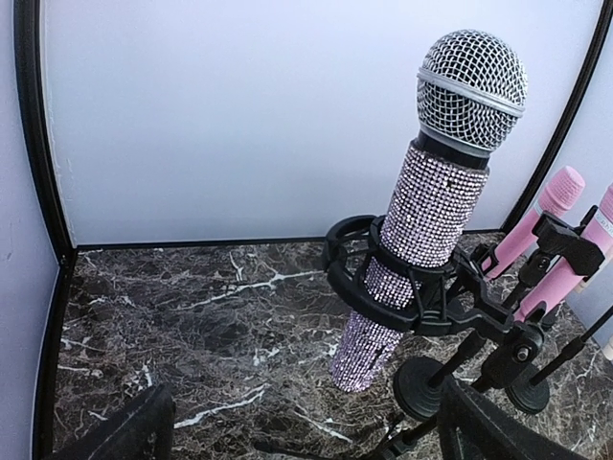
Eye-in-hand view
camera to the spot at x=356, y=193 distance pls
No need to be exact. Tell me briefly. Approximately 65 centimetres.
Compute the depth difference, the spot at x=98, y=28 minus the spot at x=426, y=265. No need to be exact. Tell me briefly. Around 17 centimetres, I think.
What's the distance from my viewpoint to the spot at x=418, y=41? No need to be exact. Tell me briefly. Approximately 47 centimetres.
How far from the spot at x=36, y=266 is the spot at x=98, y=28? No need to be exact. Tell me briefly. Around 37 centimetres, point to point.
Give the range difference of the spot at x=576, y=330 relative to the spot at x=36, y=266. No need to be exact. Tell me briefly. It's 19 centimetres deeper.
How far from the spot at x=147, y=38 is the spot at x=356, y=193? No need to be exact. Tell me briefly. Roughly 47 centimetres in a straight line.
